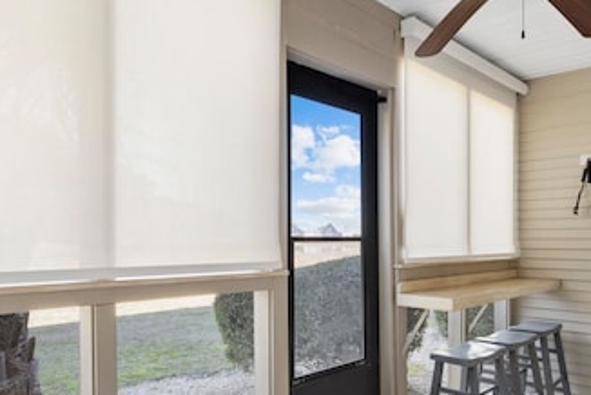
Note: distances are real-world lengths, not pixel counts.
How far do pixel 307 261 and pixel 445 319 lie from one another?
5.57 ft

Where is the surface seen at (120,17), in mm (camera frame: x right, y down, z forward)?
(-626, -635, 1813)

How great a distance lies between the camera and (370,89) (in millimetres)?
3134

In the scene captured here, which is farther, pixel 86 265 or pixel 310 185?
pixel 310 185

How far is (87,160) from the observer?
5.49 feet

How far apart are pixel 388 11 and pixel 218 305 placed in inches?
80.3

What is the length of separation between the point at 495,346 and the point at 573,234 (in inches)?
62.4

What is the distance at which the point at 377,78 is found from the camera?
301cm

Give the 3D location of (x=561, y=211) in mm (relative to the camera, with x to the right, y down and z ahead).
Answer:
(2236, 131, 4199)

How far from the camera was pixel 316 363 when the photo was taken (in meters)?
2.72

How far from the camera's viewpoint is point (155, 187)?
6.09 feet

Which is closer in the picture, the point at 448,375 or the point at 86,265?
the point at 86,265

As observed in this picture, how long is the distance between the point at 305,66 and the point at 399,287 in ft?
4.72

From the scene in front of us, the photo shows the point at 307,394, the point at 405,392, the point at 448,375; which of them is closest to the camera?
the point at 307,394

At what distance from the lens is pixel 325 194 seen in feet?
9.30

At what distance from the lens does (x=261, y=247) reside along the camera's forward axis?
2.23 m

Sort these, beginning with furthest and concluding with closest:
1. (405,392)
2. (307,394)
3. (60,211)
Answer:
(405,392), (307,394), (60,211)

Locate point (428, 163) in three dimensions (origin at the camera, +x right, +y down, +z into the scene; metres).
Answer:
(0.90, -0.21, 3.39)

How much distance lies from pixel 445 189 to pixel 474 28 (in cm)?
108

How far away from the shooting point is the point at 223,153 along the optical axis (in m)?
2.11

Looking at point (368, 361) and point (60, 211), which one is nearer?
point (60, 211)

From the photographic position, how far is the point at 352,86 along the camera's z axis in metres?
3.02

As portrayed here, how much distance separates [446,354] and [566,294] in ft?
5.83
